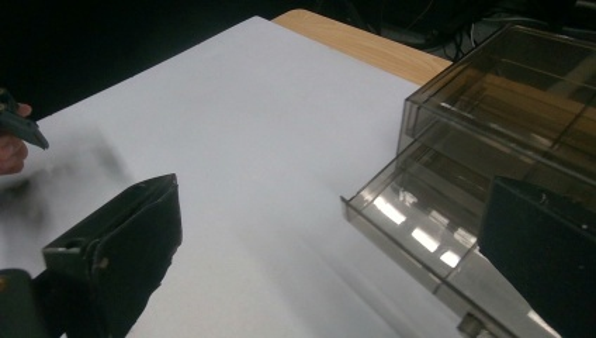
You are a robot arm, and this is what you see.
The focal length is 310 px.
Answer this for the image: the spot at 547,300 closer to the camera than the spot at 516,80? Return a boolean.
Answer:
True
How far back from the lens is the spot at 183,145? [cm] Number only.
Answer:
36.4
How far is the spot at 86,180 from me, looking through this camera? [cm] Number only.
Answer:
34.9
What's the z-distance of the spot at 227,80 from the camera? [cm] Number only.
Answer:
44.2
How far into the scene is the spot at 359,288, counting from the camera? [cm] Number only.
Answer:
23.1
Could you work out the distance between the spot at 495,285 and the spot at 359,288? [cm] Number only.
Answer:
9.7
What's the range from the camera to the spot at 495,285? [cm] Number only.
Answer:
21.9
